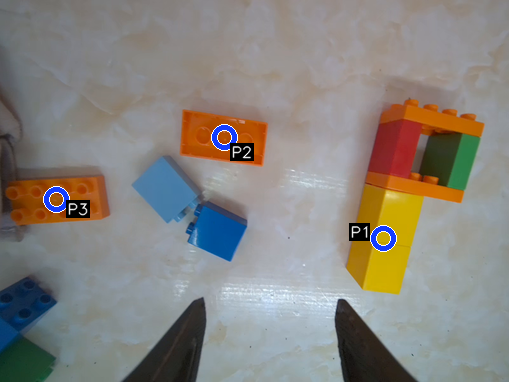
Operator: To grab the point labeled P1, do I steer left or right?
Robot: Right, judging by the image.
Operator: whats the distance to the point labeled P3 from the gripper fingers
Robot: Something like 7.2 in.
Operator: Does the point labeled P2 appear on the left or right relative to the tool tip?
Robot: Left, no doubt.
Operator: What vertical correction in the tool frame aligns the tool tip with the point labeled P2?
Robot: Approximately 1.8 in up.
